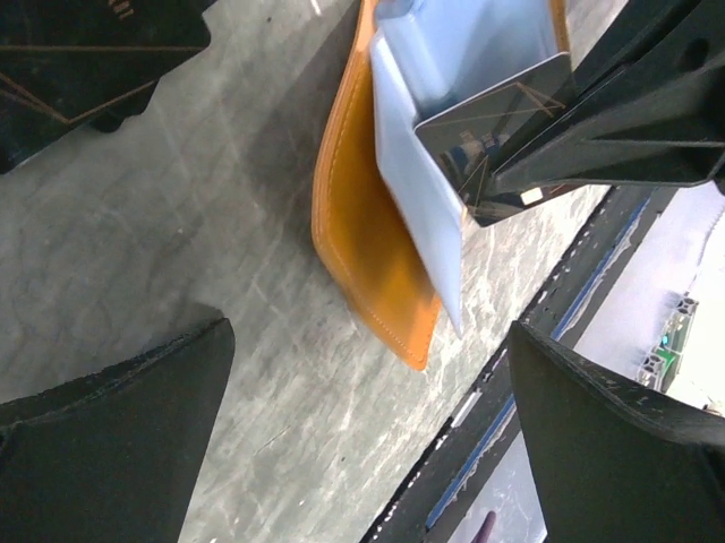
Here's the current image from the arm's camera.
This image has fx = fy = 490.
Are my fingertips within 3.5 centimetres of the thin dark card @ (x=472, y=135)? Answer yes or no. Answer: no
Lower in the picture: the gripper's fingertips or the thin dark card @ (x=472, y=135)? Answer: the gripper's fingertips
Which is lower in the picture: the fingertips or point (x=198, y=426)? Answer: point (x=198, y=426)
